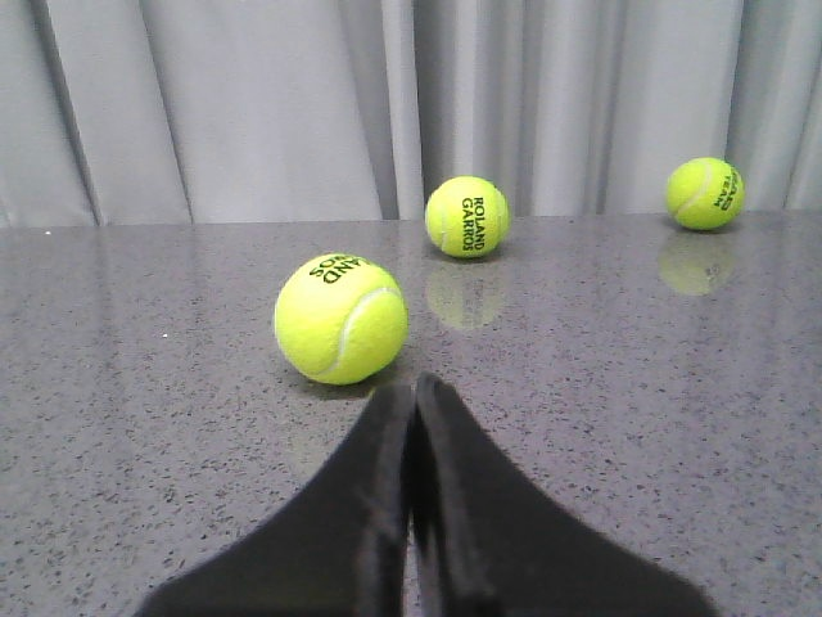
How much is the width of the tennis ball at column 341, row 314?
Looks like 6.6cm.

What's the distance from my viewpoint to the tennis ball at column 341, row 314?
30.1cm.

